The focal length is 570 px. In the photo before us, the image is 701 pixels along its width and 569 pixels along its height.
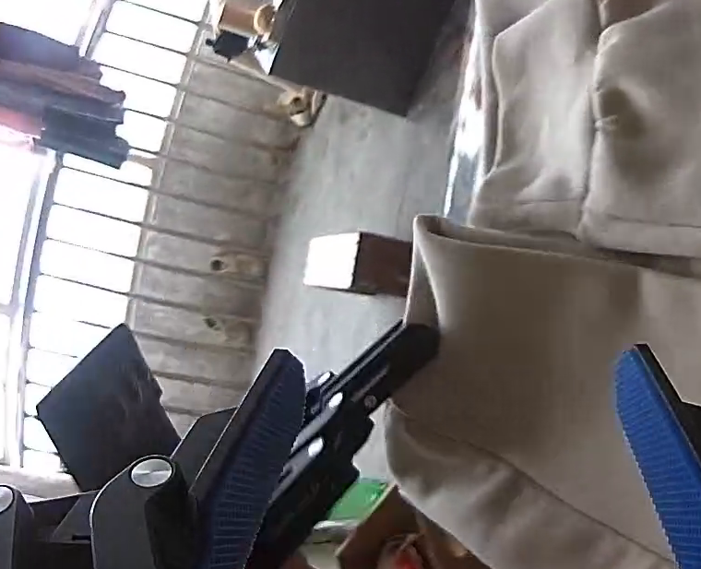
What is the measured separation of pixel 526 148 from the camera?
226 millimetres

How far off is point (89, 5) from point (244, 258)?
1321 mm

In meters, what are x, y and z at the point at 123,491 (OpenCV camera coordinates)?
(-0.036, 0.032, 0.078)

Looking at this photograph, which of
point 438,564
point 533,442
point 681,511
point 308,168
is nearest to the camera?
point 681,511

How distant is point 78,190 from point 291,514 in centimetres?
232.3

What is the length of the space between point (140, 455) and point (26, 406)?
8.121 ft

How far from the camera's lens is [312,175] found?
2.135 metres

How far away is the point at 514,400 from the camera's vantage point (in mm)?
214

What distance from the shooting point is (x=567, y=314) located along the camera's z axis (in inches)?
7.59

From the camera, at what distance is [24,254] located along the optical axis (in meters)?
2.101

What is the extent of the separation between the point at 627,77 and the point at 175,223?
7.601 ft

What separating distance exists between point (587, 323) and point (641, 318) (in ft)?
0.074

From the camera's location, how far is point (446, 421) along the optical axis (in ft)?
0.796

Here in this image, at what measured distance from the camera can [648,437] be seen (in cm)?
9.1

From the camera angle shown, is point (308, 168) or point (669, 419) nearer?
point (669, 419)

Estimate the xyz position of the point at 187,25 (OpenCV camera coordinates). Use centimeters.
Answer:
(-74.9, -108.3, 221.0)

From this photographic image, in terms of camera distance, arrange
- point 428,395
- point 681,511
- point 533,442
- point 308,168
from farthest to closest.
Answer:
point 308,168 > point 428,395 > point 533,442 > point 681,511

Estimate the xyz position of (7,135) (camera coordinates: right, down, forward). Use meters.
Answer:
(-1.136, -0.430, 1.550)

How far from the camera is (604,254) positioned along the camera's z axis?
187mm

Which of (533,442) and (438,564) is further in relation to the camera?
(438,564)

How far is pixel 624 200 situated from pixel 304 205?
6.646 feet

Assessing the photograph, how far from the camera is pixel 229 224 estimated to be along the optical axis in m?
2.400

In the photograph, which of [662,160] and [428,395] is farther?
[428,395]
